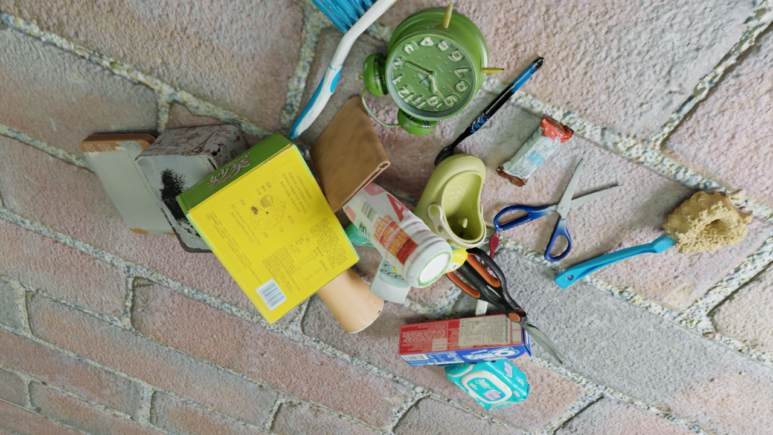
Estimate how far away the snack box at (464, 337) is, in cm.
88.3
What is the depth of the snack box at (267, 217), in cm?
73.8
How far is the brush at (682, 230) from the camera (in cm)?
72.0
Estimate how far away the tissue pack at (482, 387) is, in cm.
94.4
